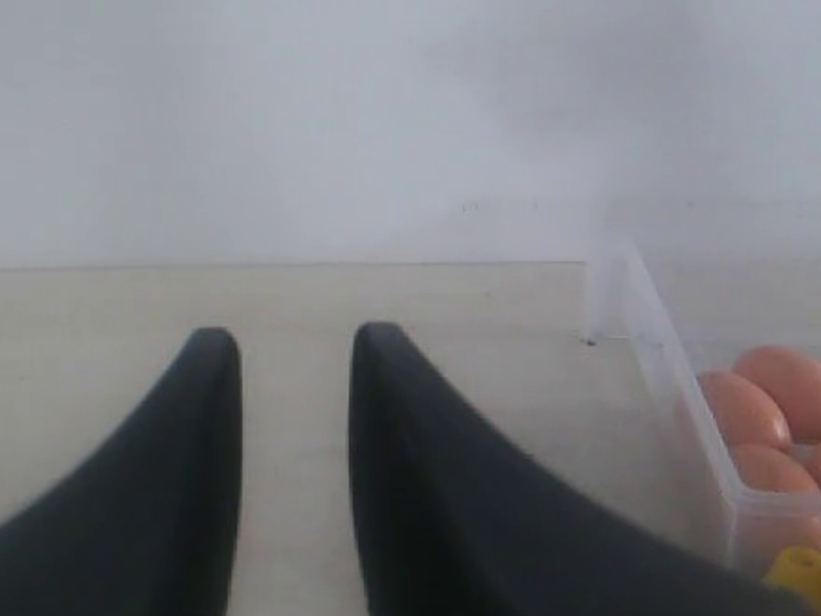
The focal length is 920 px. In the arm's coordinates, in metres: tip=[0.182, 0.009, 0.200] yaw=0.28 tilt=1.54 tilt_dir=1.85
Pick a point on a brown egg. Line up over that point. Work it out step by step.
Brown egg: pixel (807, 391)
Spot straight below the gripper: below the picture
Offset right in the picture: about 0.248 m
Offset up in the picture: about 0.284 m
Picture right, in the arm's axes = (cos(yaw), sin(yaw)) = (cos(0.28), sin(0.28)) = (0.961, 0.276)
Picture up, in the arm's axes = (-sin(yaw), cos(yaw)) = (-0.276, 0.961)
Move = offset right * picture right + offset up * picture up = 0.248 * (0.961, 0.276) + 0.284 * (-0.276, 0.961) = (0.160, 0.341) m
New position = tip + move = (0.182, 0.009) + (0.160, 0.341) = (0.342, 0.350) m
Distance to move = sqrt(0.160^2 + 0.341^2) = 0.377 m
Lined up to begin with (within 0.02 m)? 0.377 >= 0.02, so no
